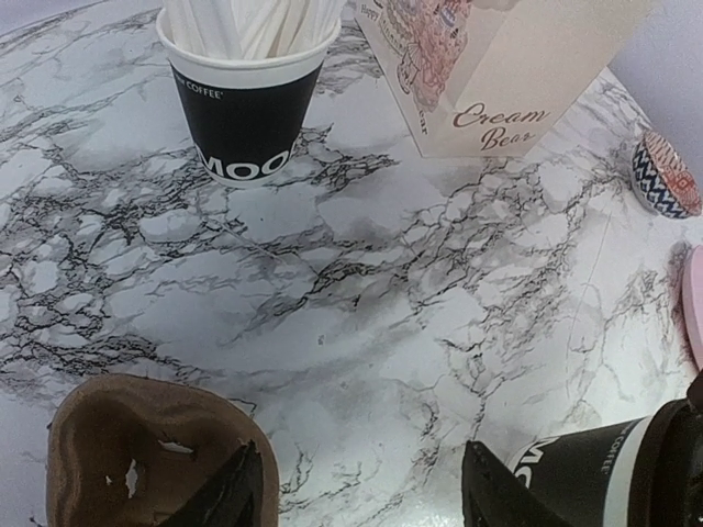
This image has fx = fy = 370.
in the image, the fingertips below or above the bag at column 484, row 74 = below
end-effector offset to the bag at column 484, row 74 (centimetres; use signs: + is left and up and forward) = (-7.6, 11.5, 16.7)
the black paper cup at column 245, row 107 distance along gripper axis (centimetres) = 10.8
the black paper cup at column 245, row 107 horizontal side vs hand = left
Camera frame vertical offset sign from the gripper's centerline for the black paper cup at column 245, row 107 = up
